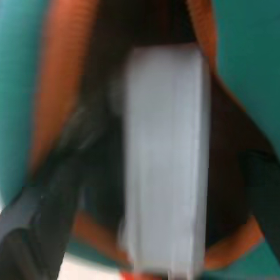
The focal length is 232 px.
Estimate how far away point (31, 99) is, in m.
0.061
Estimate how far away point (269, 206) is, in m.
0.074
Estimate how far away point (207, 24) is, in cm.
6.7
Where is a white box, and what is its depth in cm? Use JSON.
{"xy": [163, 157], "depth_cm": 8.3}
